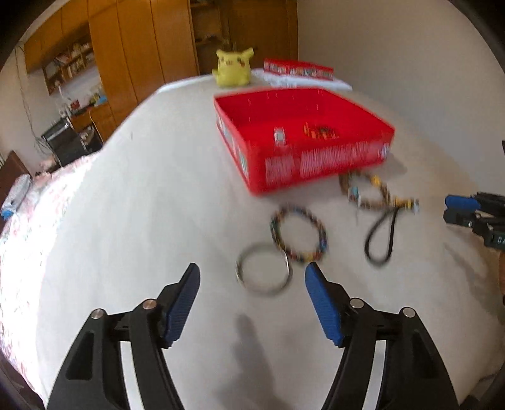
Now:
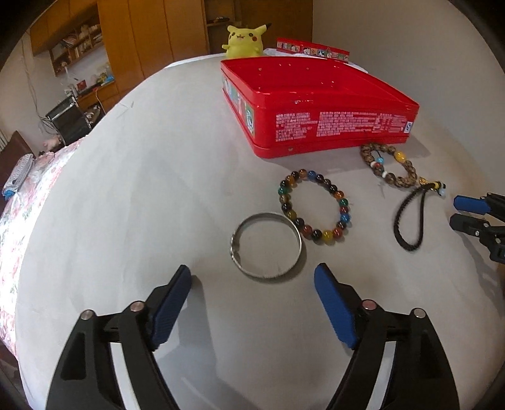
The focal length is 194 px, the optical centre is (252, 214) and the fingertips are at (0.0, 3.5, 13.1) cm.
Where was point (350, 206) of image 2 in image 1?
[328, 234]
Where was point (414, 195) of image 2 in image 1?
[385, 217]
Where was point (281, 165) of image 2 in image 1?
[271, 201]
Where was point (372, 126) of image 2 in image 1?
[349, 157]
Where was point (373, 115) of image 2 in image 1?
[350, 147]
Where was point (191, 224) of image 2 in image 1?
[201, 256]
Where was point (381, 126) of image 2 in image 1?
[358, 156]
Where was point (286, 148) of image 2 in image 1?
[274, 187]
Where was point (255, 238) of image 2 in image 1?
[253, 266]
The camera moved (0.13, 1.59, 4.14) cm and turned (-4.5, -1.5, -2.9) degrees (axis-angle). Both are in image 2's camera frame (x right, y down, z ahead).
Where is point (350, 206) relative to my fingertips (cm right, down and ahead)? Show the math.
Match in image 1: (328, 234)
Lens distortion: too large to triangulate
Depth ≈ 14.6 cm
Right of the camera ≈ 8.2 cm
Down from the camera ≈ -0.7 cm
Offset = (right, down, depth) − fingertips = (8.2, -0.7, 14.6) − (0.0, 3.5, 13.1) = (8.2, -4.2, 1.5) cm
Between the fingers? no
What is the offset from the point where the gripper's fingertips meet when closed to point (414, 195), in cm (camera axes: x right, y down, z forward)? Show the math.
Match in image 1: (385, 217)
Lens distortion: too large to triangulate
Depth ≈ 14.8 cm
Right of the camera ≈ 16.8 cm
Down from the camera ≈ -2.0 cm
Offset = (right, down, depth) − fingertips = (16.8, -2.0, 14.8) − (0.0, 3.5, 13.1) = (16.8, -5.5, 1.7) cm
Between the fingers? no
